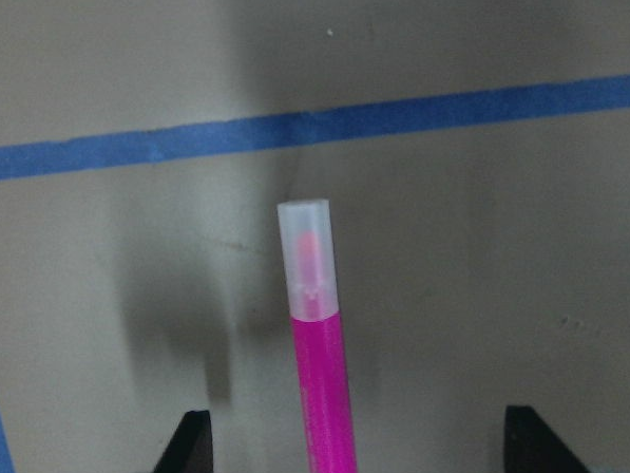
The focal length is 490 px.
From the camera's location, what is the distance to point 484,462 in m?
0.18

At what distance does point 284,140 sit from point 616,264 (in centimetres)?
11.6

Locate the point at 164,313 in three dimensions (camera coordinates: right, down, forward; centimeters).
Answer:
(-5.1, 2.6, 16.6)

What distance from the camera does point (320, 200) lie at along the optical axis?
6.11 inches

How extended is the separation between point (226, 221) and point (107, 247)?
1.55 inches

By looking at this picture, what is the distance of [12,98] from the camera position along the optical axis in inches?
5.82

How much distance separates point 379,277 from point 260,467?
0.08 metres

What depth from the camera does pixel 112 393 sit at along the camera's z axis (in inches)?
6.81

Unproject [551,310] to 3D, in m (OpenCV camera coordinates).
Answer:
(0.080, 0.025, 0.165)

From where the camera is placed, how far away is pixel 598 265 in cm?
16.1

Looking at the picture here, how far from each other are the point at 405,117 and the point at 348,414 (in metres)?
0.10

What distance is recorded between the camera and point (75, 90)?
0.15 m

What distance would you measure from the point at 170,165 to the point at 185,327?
5.5cm

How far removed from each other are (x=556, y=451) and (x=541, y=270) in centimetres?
6.4

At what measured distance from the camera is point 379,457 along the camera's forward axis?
0.583ft

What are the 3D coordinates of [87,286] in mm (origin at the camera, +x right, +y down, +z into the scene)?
(-75, 16, 163)

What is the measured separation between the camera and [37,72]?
5.75 inches

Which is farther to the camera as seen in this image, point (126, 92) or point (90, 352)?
point (90, 352)

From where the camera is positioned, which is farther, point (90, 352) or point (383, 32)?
point (90, 352)

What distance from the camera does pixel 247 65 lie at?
0.15 m

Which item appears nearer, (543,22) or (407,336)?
(543,22)
